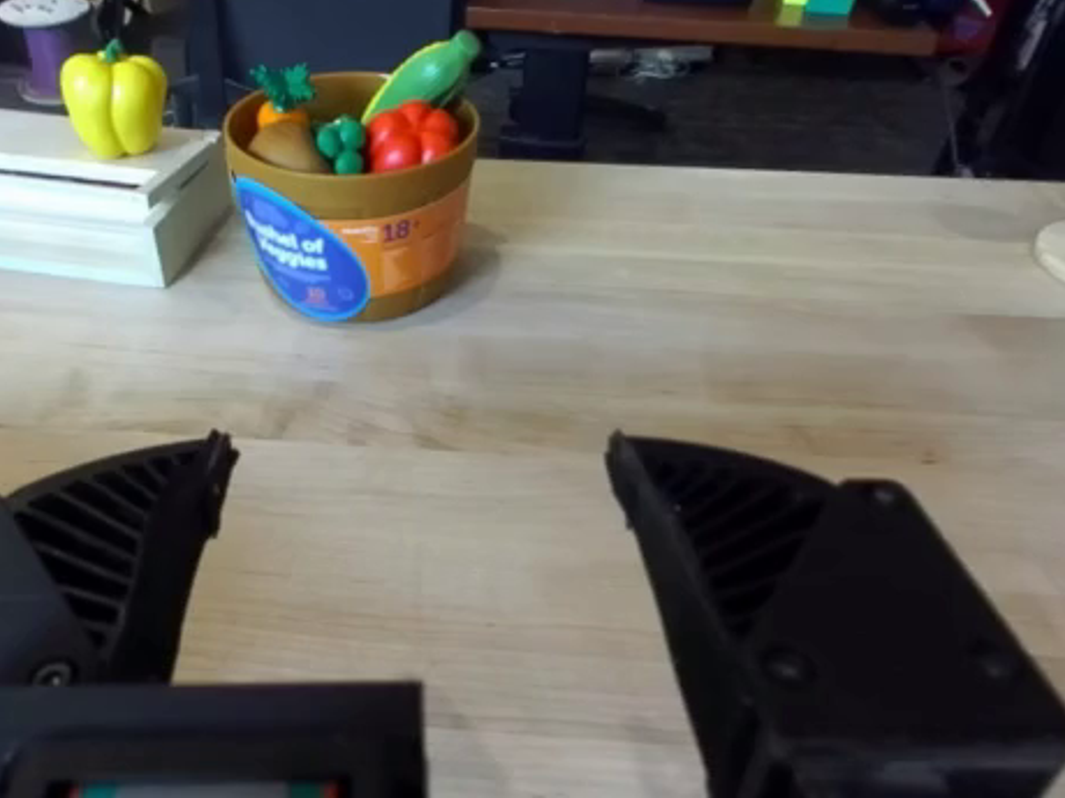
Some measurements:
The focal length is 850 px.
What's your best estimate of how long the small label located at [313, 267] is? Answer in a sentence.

Based on the photo, the length of the small label located at [313, 267] is estimated at 8.9 centimeters.

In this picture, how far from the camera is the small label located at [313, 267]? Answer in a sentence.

From the viewpoint of this photo, the small label located at [313, 267] is 44.0 centimeters away.

